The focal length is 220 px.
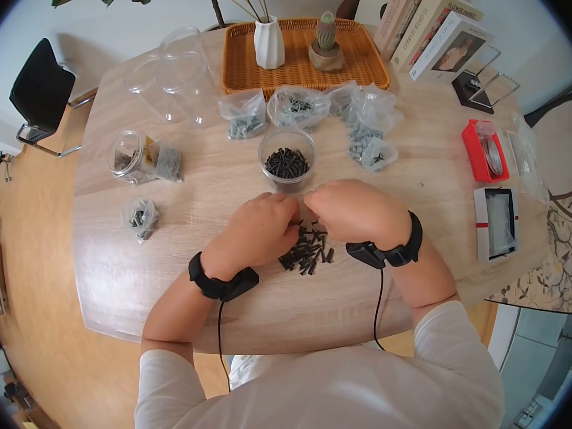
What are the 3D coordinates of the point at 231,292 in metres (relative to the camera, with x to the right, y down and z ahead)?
(-0.083, 0.120, 0.315)

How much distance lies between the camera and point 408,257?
0.237 metres

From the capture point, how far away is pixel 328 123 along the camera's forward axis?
39.6 centimetres

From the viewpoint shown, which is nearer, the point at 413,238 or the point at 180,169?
the point at 413,238

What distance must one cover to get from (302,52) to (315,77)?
0.086 metres

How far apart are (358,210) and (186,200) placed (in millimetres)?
304

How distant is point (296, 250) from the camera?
37.5cm

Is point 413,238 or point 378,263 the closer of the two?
point 413,238

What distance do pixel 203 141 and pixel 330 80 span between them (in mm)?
294

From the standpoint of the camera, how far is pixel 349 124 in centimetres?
38.9

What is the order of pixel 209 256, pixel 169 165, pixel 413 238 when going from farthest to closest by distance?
1. pixel 169 165
2. pixel 209 256
3. pixel 413 238

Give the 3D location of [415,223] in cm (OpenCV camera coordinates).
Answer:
(16.5, 1.2, 24.4)

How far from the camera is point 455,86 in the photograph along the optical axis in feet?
1.309

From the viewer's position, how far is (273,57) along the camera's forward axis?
35.7cm

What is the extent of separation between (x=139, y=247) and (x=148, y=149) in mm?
197

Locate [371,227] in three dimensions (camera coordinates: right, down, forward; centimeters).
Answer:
(9.9, 1.5, 24.2)

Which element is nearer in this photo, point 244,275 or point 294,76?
point 244,275

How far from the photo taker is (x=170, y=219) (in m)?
0.378

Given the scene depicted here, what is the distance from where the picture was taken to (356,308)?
36.3 centimetres

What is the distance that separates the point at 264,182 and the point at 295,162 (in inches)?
2.55

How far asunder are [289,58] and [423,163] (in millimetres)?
370

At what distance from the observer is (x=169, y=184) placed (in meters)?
0.386

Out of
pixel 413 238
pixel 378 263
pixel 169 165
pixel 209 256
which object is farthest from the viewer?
pixel 169 165
